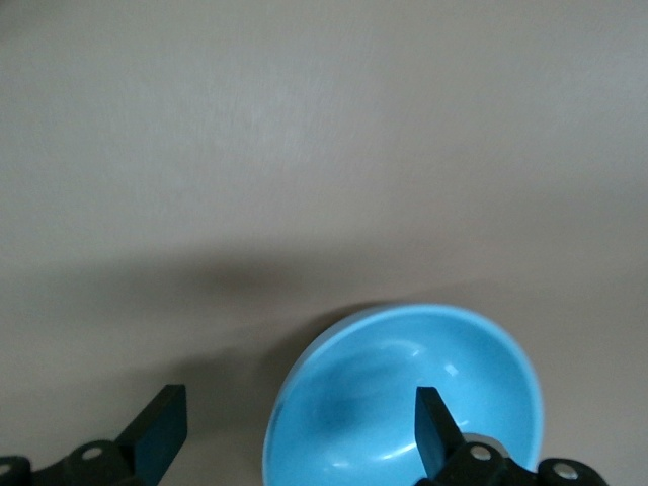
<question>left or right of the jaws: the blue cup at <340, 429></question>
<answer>right</answer>
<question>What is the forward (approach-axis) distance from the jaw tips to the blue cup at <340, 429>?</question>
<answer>around 1.9 inches</answer>
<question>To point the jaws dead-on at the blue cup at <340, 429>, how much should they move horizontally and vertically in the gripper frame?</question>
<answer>0.7 inches to the right / 1.7 inches down</answer>
